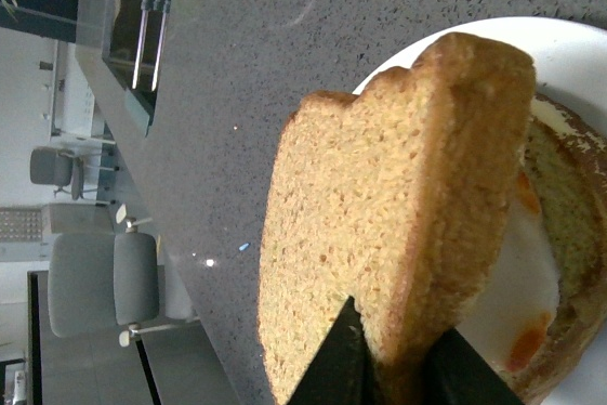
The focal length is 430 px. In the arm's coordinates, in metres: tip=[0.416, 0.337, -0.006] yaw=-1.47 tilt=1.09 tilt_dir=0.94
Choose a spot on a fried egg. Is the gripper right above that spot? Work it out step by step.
Fried egg: at (523, 278)
Going straight down, the gripper lands at: (562, 290)
Offset right in the picture ~ 0.012 m (measured parallel to the ground, though from here the point appears left of the landing spot)
Offset up in the picture ~ 0.006 m
Picture right, in the arm's axes = (cos(yaw), sin(yaw)) = (cos(-1.47), sin(-1.47)) = (0.101, -0.995)
Picture up, in the arm's axes = (-sin(yaw), cos(yaw)) = (0.995, 0.101)
Move = offset right * picture right + offset up * picture up = 0.012 * (0.101, -0.995) + 0.006 * (0.995, 0.101) = (0.007, -0.011) m
New position = tip + move = (0.416, 0.337) + (0.007, -0.011) = (0.423, 0.326) m
Length of the move = sqrt(0.007**2 + (-0.011)**2) = 0.013 m
Lined up (within 0.02 m)? 0.013 < 0.02, so yes
